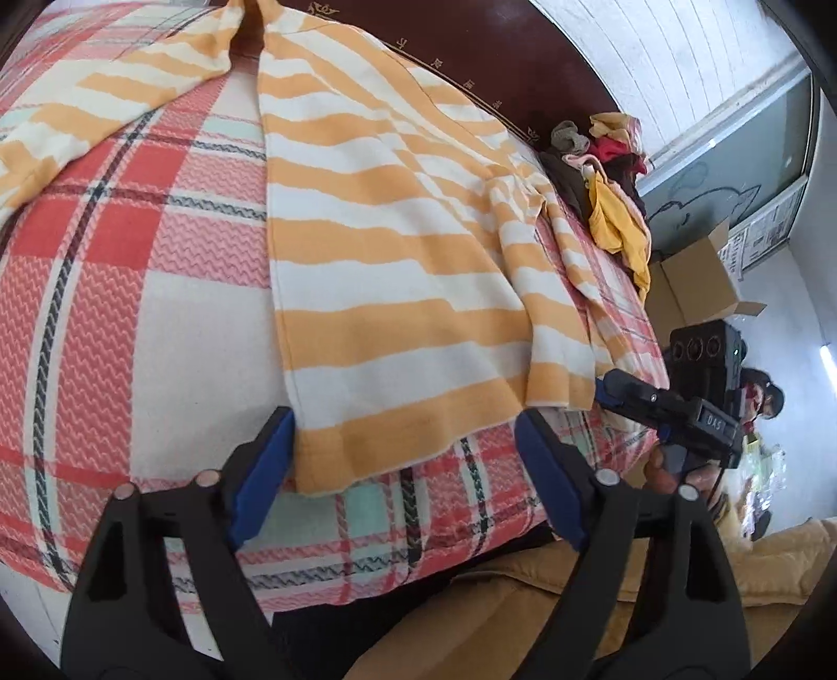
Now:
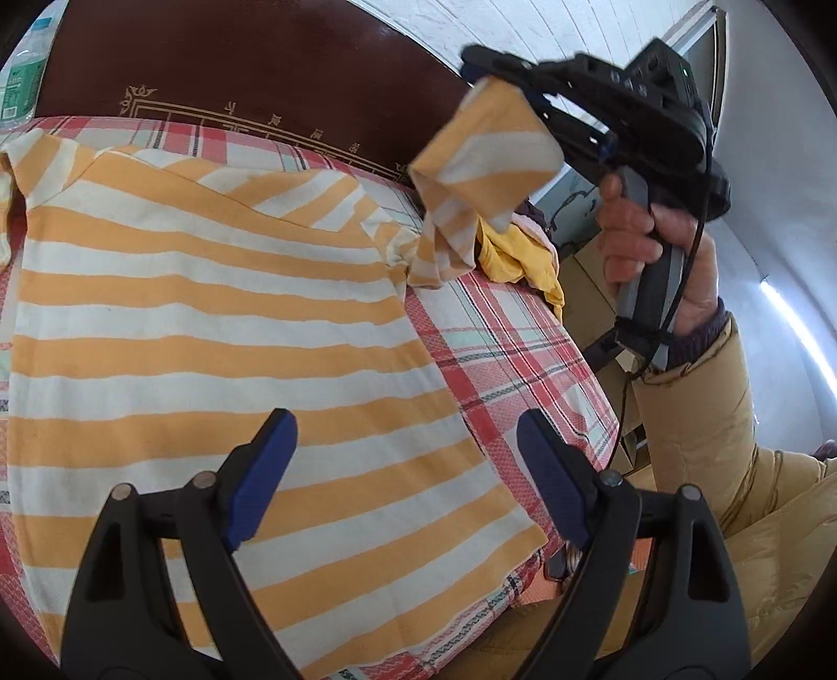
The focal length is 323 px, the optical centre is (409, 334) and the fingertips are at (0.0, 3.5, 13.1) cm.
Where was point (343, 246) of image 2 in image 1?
[500, 163]
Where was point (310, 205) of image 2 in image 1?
[478, 124]
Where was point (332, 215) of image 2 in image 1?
[489, 139]
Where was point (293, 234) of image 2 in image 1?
[468, 138]
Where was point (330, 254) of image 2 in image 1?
[493, 163]
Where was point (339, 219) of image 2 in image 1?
[494, 145]
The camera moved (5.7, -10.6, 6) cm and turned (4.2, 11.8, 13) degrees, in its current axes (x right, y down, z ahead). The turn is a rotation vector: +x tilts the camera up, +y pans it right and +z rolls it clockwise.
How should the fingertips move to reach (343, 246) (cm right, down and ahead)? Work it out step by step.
In image 1: (500, 163)
Lens distortion: too large to triangulate
Depth ≈ 30.4 cm
Right of the camera ≈ -6.5 cm
Down from the camera ≈ -8.6 cm
Offset = (right, down, depth) - fingertips = (-6.5, -8.6, 30.4) - (0.0, 3.5, 13.1) = (-6.5, -12.1, 17.3) cm
Would closing now pinch that exact spot? no
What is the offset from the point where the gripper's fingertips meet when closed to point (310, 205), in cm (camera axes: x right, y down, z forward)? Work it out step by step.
In image 1: (478, 124)
Lens distortion: too large to triangulate
Depth ≈ 30.0 cm
Right of the camera ≈ -10.0 cm
Down from the camera ≈ -13.1 cm
Offset = (right, down, depth) - fingertips = (-10.0, -13.1, 30.0) - (0.0, 3.5, 13.1) = (-10.0, -16.6, 16.9) cm
Would closing now pinch that exact spot? no
